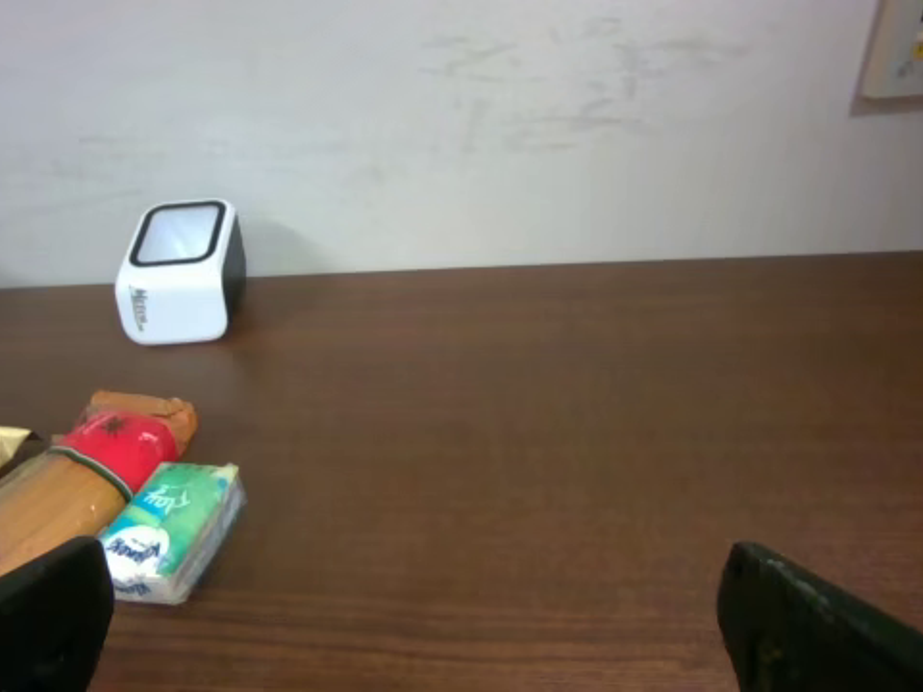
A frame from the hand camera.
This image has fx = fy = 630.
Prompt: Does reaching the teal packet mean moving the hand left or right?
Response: Left

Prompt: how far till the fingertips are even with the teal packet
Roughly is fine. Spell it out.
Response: Sixteen centimetres

